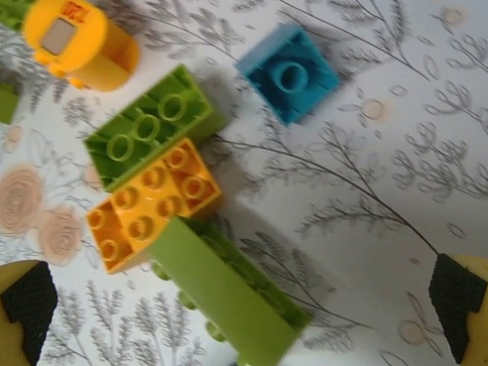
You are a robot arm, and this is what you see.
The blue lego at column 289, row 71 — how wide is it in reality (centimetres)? 3.1 centimetres
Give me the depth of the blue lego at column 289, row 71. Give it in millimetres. 170 millimetres
